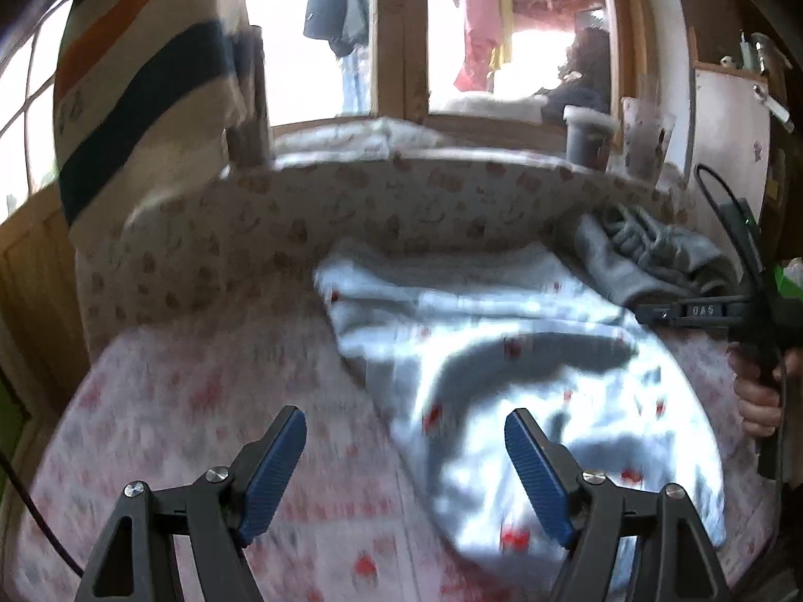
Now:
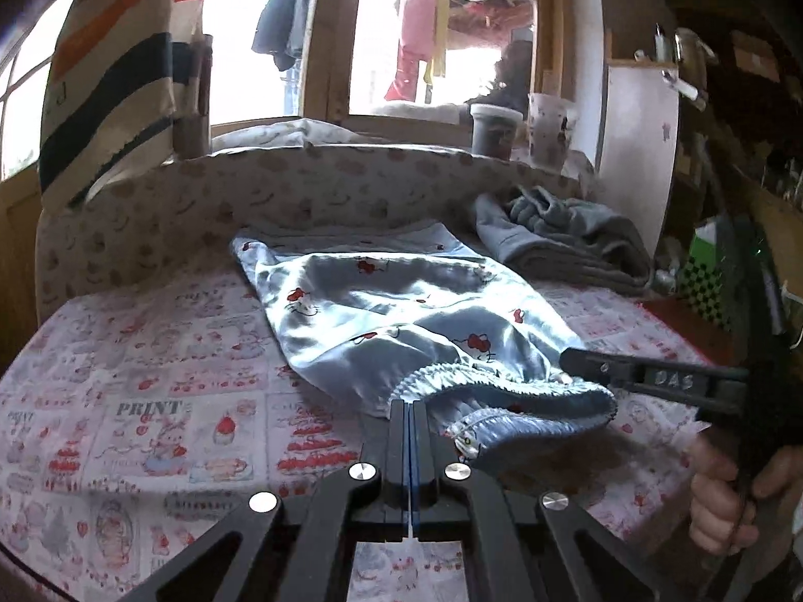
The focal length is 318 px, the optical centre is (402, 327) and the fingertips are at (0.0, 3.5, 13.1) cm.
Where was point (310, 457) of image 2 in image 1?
[463, 597]
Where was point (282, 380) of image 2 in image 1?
[419, 508]
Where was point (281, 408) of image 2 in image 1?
[425, 544]
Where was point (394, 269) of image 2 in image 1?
[539, 349]
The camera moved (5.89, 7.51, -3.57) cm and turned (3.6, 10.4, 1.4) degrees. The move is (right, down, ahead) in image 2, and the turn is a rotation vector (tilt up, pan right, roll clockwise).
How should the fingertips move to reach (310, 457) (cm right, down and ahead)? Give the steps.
Match in image 1: (463, 597)
Lens distortion: too large to triangulate
Depth by eye ≈ 14.2 cm
Right of the camera ≈ -4.5 cm
Down from the camera ≈ 6.4 cm
From the fingertips = (right, down, depth) − fingertips = (-4.5, 6.4, 14.2) − (0.0, 3.5, 13.1) = (-4.5, 2.9, 1.1) cm
Would closing now pinch that exact spot? no
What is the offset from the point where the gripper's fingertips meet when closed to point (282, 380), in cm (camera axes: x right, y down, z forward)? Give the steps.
Match in image 1: (419, 508)
Lens distortion: too large to triangulate
Depth by eye ≈ 18.6 cm
Right of the camera ≈ -7.5 cm
Down from the camera ≈ 3.3 cm
From the fingertips = (right, down, depth) − fingertips = (-7.5, 3.3, 18.6) − (0.0, 3.5, 13.1) = (-7.5, -0.2, 5.5) cm
Would closing now pinch that exact spot? no
